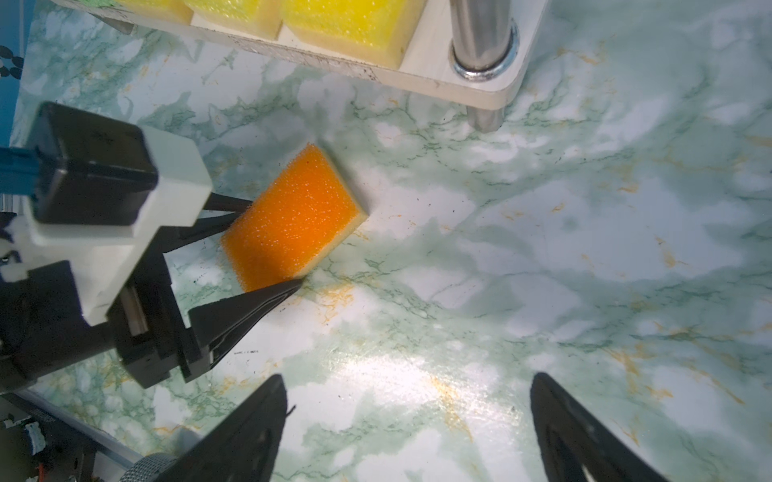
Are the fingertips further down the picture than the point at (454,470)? no
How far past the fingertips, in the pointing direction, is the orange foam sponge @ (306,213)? 127 millimeters
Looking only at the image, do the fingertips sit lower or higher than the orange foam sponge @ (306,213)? lower
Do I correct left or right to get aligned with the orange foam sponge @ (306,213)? left
